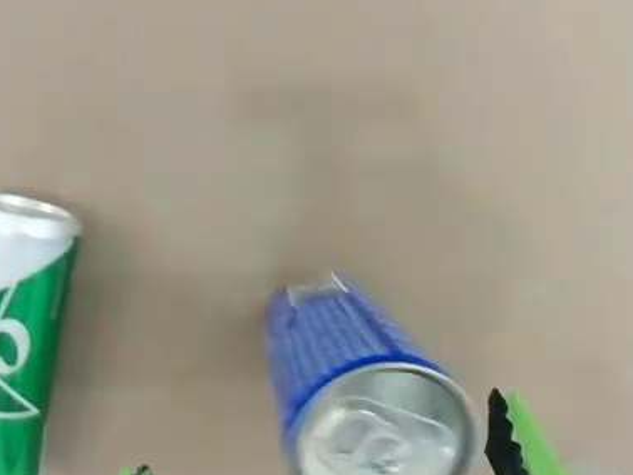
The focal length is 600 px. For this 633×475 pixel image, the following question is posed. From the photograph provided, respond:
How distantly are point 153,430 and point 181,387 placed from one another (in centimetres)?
2.8

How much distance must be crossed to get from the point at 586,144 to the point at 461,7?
9.3 centimetres

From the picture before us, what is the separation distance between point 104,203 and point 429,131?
0.497 ft

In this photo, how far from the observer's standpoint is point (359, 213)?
0.276 meters

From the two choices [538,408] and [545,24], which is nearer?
[545,24]

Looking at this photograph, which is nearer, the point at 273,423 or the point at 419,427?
the point at 419,427

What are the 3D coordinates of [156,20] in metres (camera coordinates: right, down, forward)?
(-0.070, -0.097, 0.251)

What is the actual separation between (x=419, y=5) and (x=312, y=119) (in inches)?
2.93

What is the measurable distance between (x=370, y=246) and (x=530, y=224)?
8.2cm

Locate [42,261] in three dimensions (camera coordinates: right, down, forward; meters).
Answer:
(-0.107, 0.008, 0.220)

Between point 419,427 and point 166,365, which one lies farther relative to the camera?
point 166,365

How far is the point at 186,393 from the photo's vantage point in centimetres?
27.8

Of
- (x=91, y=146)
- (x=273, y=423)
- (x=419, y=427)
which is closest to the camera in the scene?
(x=419, y=427)

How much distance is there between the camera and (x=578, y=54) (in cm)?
27.9

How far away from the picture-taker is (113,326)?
0.880ft

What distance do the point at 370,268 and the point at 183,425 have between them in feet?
0.390

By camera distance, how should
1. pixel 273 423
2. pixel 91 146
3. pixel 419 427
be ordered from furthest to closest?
1. pixel 273 423
2. pixel 91 146
3. pixel 419 427

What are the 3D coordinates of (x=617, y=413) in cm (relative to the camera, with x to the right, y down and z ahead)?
(17.6, 10.0, 31.3)

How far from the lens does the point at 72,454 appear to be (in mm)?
274

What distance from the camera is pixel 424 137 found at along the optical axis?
0.274 meters

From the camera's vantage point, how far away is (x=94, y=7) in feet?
0.809

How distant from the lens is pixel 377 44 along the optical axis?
26.6cm

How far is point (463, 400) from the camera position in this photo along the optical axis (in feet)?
0.522
